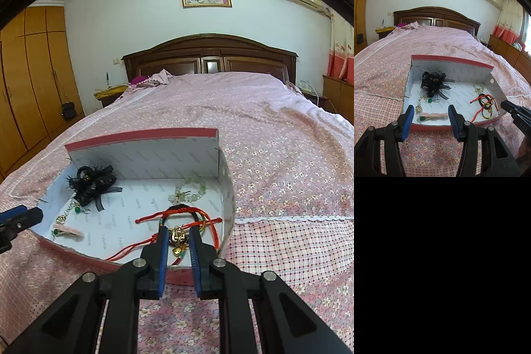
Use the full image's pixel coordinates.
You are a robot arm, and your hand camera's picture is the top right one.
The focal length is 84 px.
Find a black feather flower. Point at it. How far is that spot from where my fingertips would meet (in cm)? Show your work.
Where the fingertips would meet: pixel (429, 108), depth ≈ 13.1 cm
Black feather flower: pixel (433, 85), depth ≈ 20.5 cm
Ahead = object depth - fingertip depth = 20.5 - 13.1 = 7.4 cm
Right of the fingertips ≈ 0.9 cm
Down from the fingertips ≈ -3.8 cm
Distance = √(ahead² + right² + down²) = √(7.4² + 0.9² + (-3.8)²) = 8.4 cm
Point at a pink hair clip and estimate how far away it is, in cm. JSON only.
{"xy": [434, 116], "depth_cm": 16.9}
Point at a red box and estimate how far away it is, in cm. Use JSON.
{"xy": [430, 127], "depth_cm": 13.1}
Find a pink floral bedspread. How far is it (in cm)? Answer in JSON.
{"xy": [431, 45], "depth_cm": 54.2}
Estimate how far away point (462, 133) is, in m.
0.065
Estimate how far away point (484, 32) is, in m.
1.543
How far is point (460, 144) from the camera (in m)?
0.136
